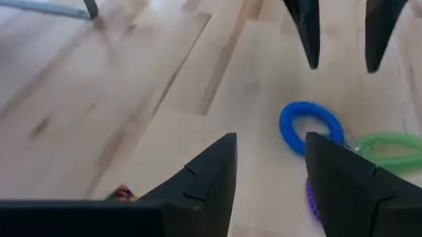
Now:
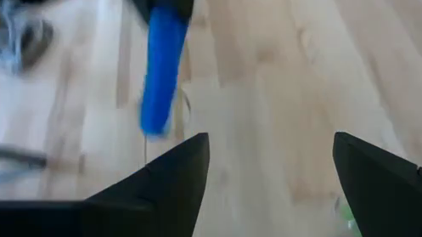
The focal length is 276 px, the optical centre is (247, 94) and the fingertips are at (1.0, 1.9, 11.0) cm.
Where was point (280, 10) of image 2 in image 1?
[349, 13]
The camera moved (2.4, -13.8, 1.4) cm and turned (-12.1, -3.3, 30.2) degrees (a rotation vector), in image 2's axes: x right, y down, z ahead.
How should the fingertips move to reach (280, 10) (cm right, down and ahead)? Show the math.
In image 1: (349, 13)
Lens distortion: small
With the camera's turn undone = (349, 13) rotated by (12.1, 3.3, -30.2) degrees = (301, -108)
Parallax in y = -108 - 10 = -118 px
Pixels from centre = -108 - 94 = -202 px
Depth = (focal length * move down - pixels from centre * move ahead) / parallax = (276 * (-13.8) - (-202) * 1.4) / (-118) = (-3808.8 - (-282.8)) / (-118) = -3526 / (-118) = 29.9 cm
Right of the camera = (x - centre x) * depth / focal length = (280 - 247) * 29.9 / 276 = 3.6 cm
Down from the camera = (y - centre y) * depth / focal length = (10 - 94) * 29.9 / 276 = -9.1 cm
From the fingertips = (right, down, depth) - fingertips = (3.6, -9.1, 29.9) - (1.0, 1.9, 11.0) = (2.6, -11.0, 18.9) cm
Between the fingers? no
